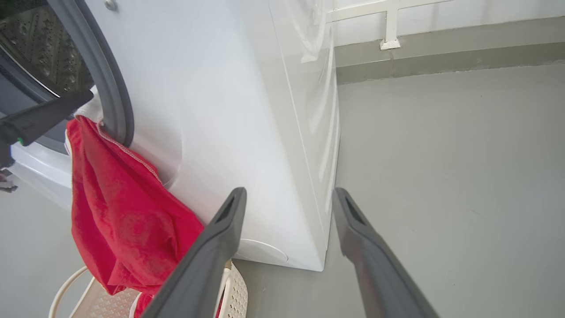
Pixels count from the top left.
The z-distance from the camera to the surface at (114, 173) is 24.7 cm.
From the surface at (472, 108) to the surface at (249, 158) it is 72.8 cm.
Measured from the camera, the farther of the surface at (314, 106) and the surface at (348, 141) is the surface at (348, 141).
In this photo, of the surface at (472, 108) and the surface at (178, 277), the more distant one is the surface at (472, 108).
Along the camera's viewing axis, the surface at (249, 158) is 20.8 cm out.
